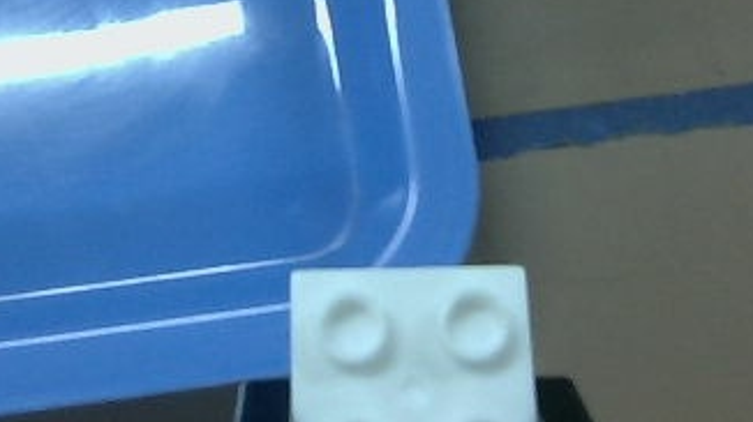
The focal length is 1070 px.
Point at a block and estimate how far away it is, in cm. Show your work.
Location: (412, 358)
Edge pixels: (292, 397), (535, 392)
Apparent span = sqrt((535 - 292)^2 + (397 - 392)^2) = 243 px
Real span ≈ 3.1 cm
Distance from the camera = focal length * real span / apparent span = 1070 * 3.1 / 243 = 13.7 cm
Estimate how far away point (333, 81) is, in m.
0.241
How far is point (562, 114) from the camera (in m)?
0.240
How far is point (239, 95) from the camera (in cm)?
24.1
